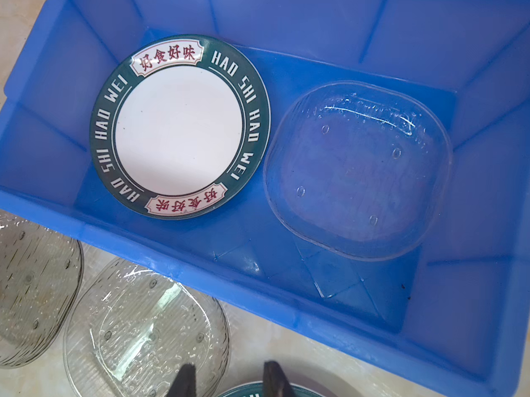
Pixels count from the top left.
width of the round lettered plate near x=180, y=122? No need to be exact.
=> around 18 centimeters
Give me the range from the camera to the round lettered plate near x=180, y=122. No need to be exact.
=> around 29 centimeters
